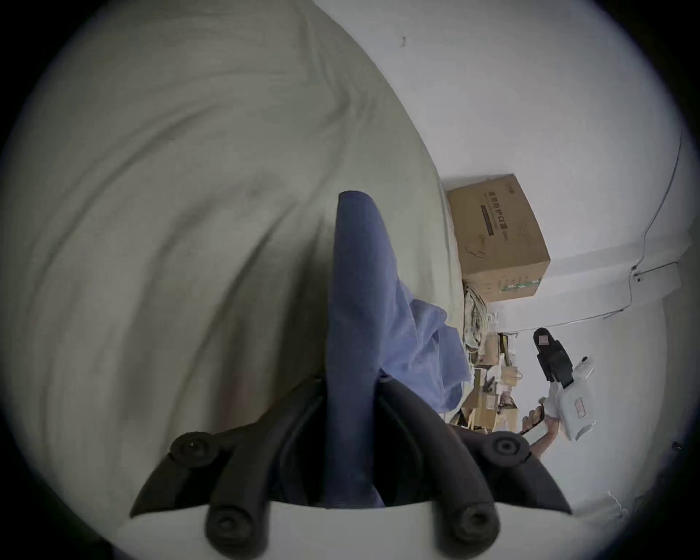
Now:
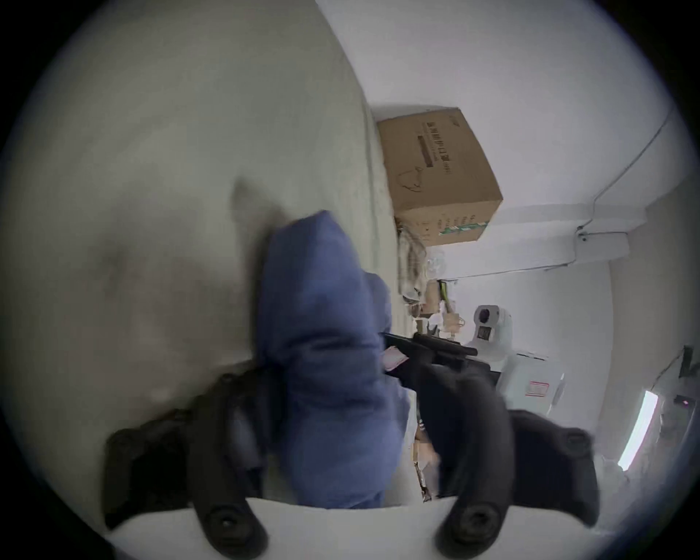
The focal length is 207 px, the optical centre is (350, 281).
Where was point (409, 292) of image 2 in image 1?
[471, 341]
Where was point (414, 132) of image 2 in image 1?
[478, 202]
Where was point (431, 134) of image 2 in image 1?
[492, 203]
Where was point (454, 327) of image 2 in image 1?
[512, 380]
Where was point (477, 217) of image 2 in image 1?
[530, 276]
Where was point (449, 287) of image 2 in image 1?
[510, 340]
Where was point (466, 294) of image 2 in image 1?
[525, 347]
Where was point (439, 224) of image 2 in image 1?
[499, 284]
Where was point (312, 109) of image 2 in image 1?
[426, 238]
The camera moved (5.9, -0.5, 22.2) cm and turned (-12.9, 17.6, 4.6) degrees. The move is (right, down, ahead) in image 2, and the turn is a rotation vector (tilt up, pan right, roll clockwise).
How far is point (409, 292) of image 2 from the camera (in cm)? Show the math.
In image 1: (471, 341)
Lens distortion: too large to triangulate
Estimated depth ~ 68.7 cm
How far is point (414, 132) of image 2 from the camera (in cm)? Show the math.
In image 1: (478, 202)
Lens distortion: too large to triangulate
Estimated depth ~ 83.4 cm
